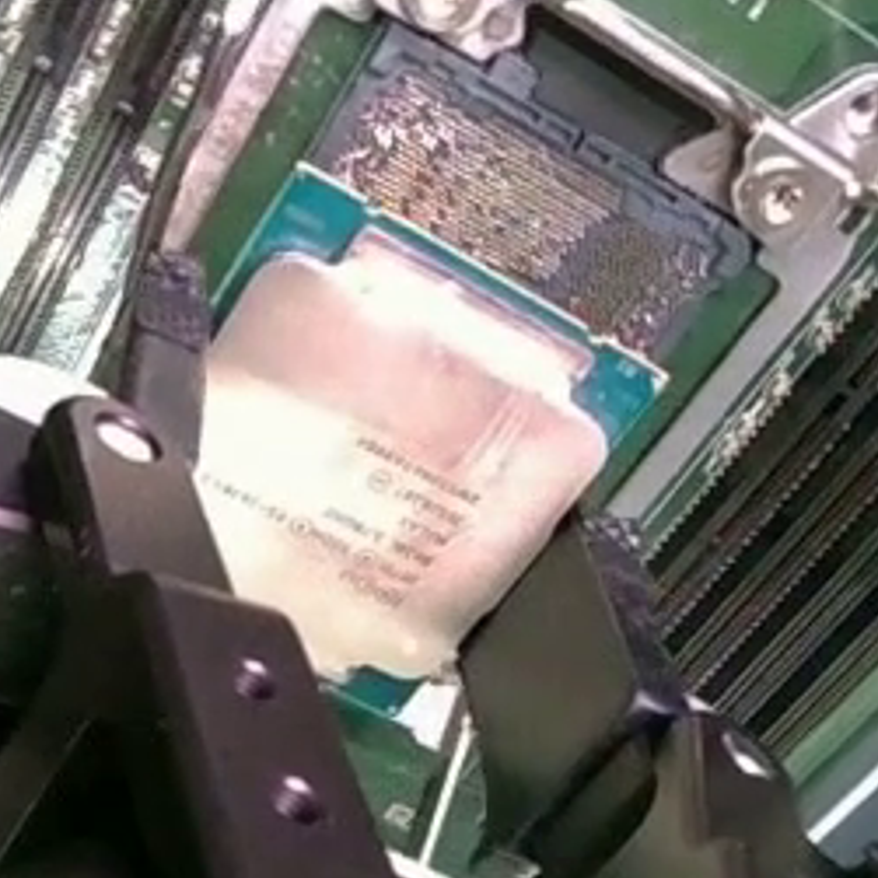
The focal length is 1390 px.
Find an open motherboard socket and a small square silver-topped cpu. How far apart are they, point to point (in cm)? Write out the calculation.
Open motherboard socket: pixel (547, 176), depth ≈ 16.1 cm
Small square silver-topped cpu: pixel (383, 456), depth ≈ 14.4 cm
Difference across the image ≈ 4.0 cm
Depth difference = 16.1 − 14.4 = 1.7 cm
Total distance = √(difference across the image² + depth difference²) = √(4.0² + 1.7²) = 4.3 cm
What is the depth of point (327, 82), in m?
0.157
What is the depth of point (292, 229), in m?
0.139
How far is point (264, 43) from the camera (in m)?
0.155
